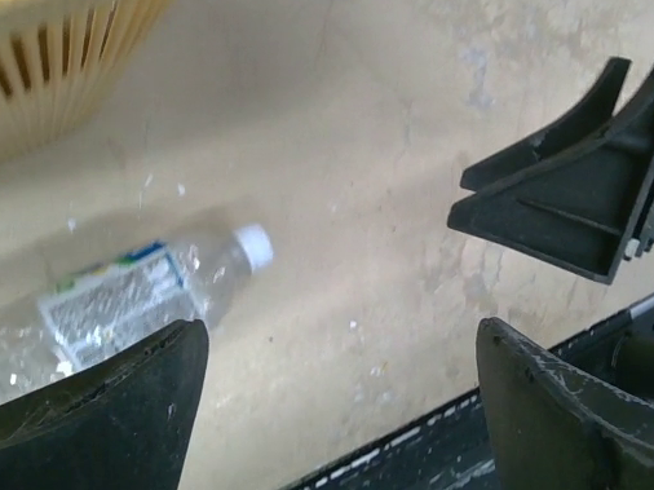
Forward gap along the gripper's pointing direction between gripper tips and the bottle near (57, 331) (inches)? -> About 4.0 in.
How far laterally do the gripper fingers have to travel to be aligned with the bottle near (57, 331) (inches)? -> 7.2 in left.
